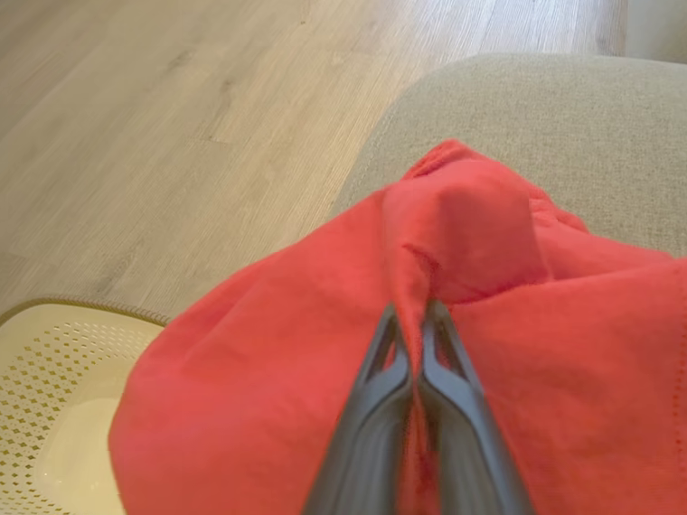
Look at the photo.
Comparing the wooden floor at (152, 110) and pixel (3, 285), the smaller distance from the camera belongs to pixel (3, 285).
